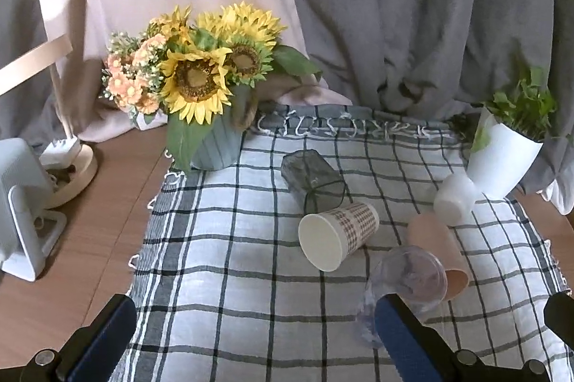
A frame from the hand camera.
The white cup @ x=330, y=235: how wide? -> Maybe 5.8 cm.
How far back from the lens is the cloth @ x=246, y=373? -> 27.6 cm or so.
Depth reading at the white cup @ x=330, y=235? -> 31.8 cm from the camera.
